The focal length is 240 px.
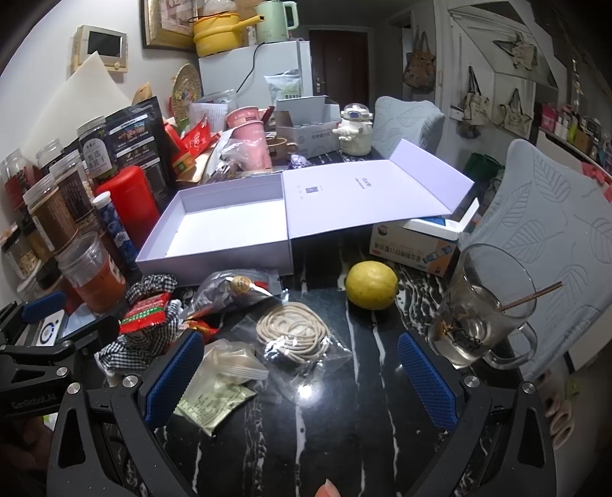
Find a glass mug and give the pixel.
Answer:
(482, 310)

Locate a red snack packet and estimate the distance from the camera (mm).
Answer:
(145,310), 199 mm

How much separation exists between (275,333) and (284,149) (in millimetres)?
509

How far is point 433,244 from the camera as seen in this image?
0.269 meters

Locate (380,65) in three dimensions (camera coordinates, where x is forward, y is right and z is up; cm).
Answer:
(243.4, 116.2, 289.2)

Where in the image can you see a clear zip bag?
(230,363)

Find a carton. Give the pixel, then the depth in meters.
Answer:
[413,245], 0.287 meters

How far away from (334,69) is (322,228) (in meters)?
3.896

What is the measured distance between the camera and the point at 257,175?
43.9 centimetres

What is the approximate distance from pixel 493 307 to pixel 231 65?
1.187 m

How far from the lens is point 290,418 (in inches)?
7.16

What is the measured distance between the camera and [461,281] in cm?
15.6

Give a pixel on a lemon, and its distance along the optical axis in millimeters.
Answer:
(371, 285), 234 millimeters

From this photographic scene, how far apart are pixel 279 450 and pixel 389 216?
28.5 centimetres

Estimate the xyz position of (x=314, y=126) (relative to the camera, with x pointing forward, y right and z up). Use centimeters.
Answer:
(60.7, 3.8, 39.1)

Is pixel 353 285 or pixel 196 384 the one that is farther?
pixel 353 285

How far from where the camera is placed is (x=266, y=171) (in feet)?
1.463

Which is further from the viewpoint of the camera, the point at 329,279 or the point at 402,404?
the point at 329,279

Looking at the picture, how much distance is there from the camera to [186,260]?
27.8 centimetres

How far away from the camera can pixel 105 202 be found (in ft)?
0.843

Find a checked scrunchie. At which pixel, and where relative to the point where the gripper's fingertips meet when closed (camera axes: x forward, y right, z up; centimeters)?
(151, 285), offset (13.8, -20.0, 0.4)

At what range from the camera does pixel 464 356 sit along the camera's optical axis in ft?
0.558

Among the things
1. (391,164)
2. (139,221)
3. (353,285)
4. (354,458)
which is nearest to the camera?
(354,458)
